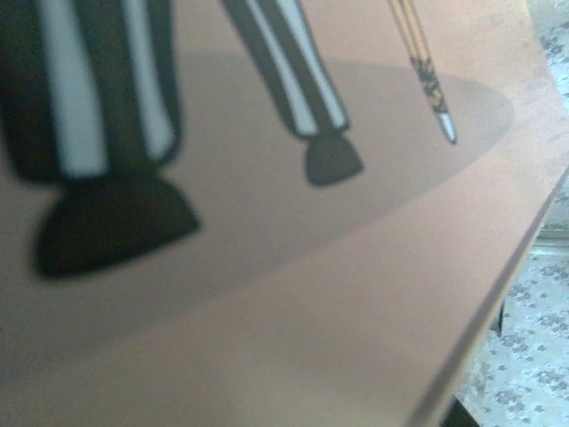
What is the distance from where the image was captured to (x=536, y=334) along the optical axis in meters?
0.72

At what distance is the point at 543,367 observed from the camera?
688 mm

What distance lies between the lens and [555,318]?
72.4 cm

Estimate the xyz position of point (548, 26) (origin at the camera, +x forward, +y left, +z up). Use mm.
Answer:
(463, -349, 251)

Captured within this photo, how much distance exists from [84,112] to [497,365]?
886 millimetres

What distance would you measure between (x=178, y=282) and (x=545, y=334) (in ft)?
2.89

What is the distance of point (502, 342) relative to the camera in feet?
2.46

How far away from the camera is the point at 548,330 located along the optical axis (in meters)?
0.72

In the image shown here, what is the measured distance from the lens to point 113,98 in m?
0.08

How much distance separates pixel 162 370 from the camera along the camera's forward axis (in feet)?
0.23

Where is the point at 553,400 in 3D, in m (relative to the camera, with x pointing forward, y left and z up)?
(0.654, -0.501, -0.353)

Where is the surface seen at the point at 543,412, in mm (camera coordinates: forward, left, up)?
(652, -481, -374)

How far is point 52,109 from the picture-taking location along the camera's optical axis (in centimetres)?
7.1

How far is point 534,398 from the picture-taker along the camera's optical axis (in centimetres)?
66.9

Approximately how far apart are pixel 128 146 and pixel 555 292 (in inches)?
36.67
